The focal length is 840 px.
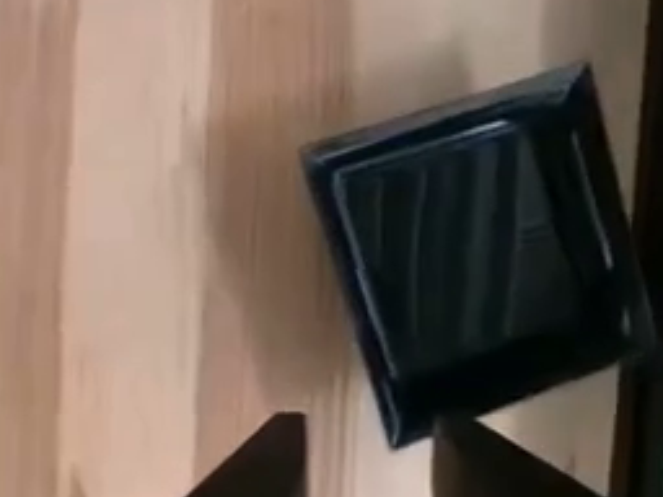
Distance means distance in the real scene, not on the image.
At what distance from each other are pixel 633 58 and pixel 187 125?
100 mm

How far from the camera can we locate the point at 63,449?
0.535 ft

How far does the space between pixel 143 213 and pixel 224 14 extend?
0.140 ft

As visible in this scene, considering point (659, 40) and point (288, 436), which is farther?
point (659, 40)

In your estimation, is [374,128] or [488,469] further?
[374,128]

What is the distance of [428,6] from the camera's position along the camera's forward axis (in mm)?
179

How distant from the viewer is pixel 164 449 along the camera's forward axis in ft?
0.551

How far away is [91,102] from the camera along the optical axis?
16.3cm

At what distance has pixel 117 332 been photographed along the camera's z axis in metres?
0.165

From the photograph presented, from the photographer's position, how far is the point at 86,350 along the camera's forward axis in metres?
0.164

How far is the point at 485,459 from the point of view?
8.8 centimetres

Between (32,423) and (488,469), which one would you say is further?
(32,423)

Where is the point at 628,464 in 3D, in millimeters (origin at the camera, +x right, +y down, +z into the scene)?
(66, 48, 186)

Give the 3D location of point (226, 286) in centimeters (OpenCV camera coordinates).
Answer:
(-2.1, 0.8, 17.0)

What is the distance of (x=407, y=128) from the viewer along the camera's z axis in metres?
0.175

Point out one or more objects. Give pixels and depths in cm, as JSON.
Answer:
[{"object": "square plate", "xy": [485, 252], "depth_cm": 17.9}]

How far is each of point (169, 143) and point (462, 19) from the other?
67 millimetres

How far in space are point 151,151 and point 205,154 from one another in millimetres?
11
